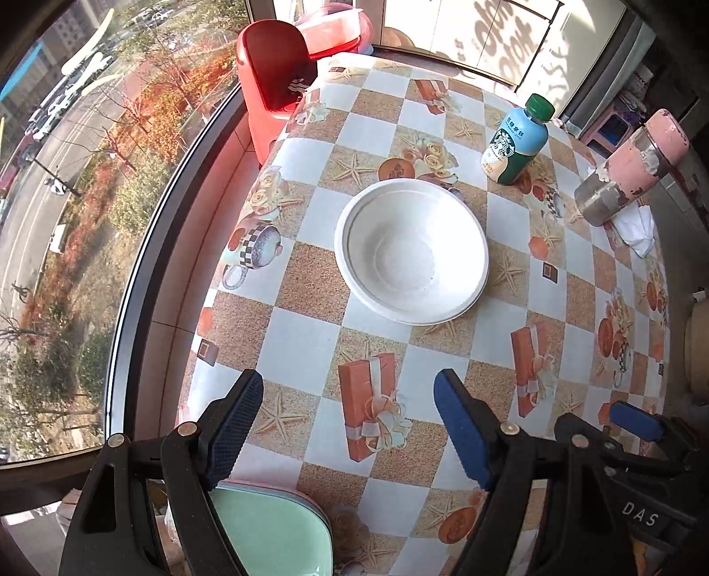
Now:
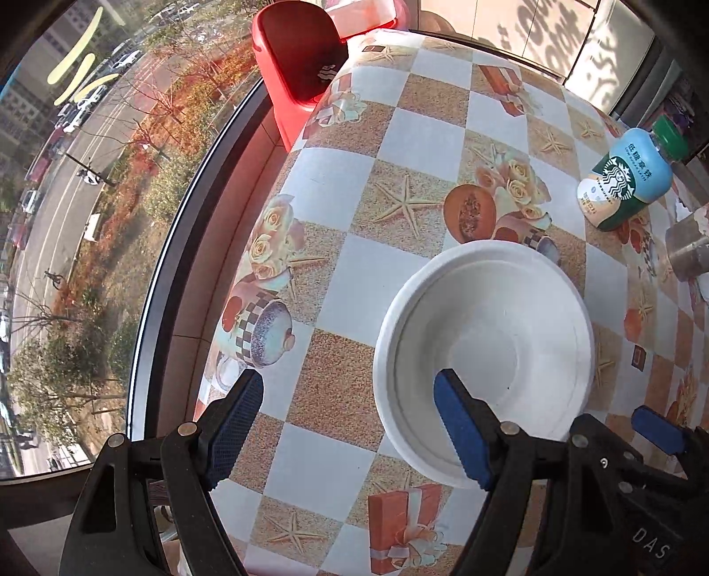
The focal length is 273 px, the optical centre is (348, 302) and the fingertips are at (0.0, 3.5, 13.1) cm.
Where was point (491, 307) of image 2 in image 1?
[411, 225]
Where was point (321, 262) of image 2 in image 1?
[299, 202]
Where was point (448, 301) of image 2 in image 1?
[379, 218]
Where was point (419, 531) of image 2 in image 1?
[384, 402]
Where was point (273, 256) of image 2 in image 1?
[268, 201]
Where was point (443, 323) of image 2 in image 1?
[379, 234]
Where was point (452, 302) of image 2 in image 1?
[382, 219]
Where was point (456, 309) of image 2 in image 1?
[386, 225]
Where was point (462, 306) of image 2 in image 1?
[390, 222]
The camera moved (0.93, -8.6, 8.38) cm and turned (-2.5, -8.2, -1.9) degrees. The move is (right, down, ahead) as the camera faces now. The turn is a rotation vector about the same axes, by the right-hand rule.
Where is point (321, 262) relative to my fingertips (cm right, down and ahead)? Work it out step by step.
Match in image 1: (299, 202)
Lens distortion: too large to triangulate
Depth ≈ 17.5 cm
Right of the camera = (x - centre x) · depth / focal length = (321 - 348) · 17.5 / 273 = -1.7 cm
Down from the camera = (y - centre y) · depth / focal length = (262 - 302) · 17.5 / 273 = -2.6 cm
From the fingertips = (right, down, depth) - fingertips = (-1.7, -2.6, 17.5) - (0.0, 3.5, 13.1) = (-1.7, -6.1, 4.4) cm
Between the fingers? no
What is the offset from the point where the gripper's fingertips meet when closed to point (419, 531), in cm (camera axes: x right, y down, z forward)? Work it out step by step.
Match in image 1: (384, 402)
Lens distortion: too large to triangulate
Depth ≈ 14.0 cm
Right of the camera ≈ 5.1 cm
Down from the camera ≈ 16.5 cm
From the fingertips = (right, down, depth) - fingertips = (5.1, 16.5, 14.0) - (0.0, 3.5, 13.1) = (5.1, 13.0, 0.9) cm
Between the fingers? no
